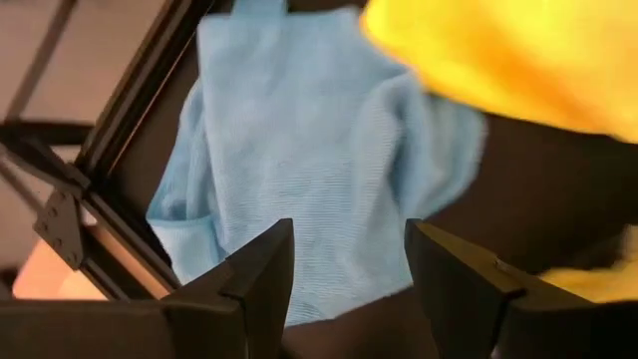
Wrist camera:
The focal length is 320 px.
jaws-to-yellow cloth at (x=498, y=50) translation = right 9.1 centimeters, up 6.4 centimeters and forward 10.2 centimeters
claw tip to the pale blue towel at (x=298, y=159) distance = 14.0 centimeters
